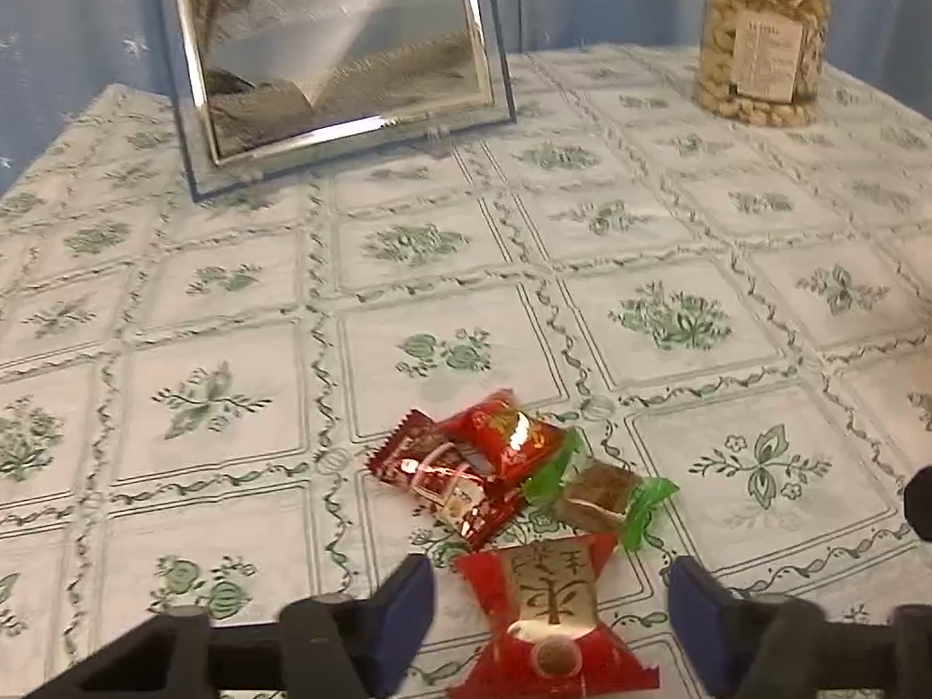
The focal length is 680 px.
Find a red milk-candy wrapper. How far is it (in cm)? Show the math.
Pixel: (515, 442)
Endpoints: (472, 405), (543, 462)
Span in the image = √((543 - 472)² + (462 - 405)²) = 91 px
True span ≈ 3.1 cm
Distance from the camera = focal length × true span / span in the image = 680 × 3.1 / 91 = 23.2 cm
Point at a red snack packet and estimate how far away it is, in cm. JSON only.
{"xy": [550, 650], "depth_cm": 15.7}
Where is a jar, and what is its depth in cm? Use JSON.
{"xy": [765, 7], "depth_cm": 40.8}
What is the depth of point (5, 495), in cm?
20.8
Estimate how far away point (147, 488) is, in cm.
21.8
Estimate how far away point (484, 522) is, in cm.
20.8
